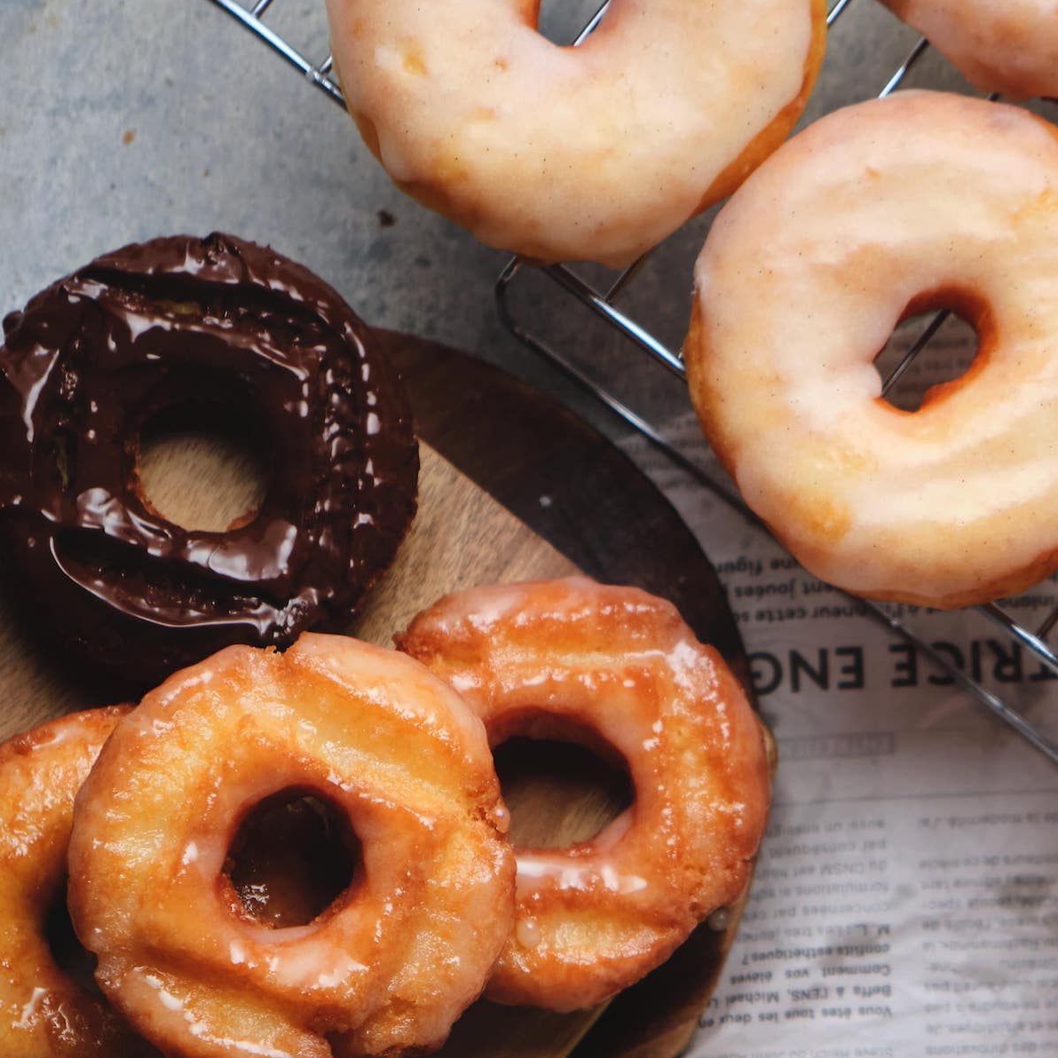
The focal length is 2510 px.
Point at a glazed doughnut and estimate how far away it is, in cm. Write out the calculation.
Position in the image: (975, 427)
Endpoints: (911, 95), (953, 602)
Size in pixels = √((953 − 911)² + (602 − 95)²) = 509 px
Real size ≈ 9.0 cm
Distance = focal length × real size ÷ size in pixels = 2510 × 9.0 ÷ 509 = 44.4 cm
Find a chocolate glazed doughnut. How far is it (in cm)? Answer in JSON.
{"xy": [99, 427], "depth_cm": 45.4}
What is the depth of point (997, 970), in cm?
49.6
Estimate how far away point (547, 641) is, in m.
0.46
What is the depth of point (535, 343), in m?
0.49
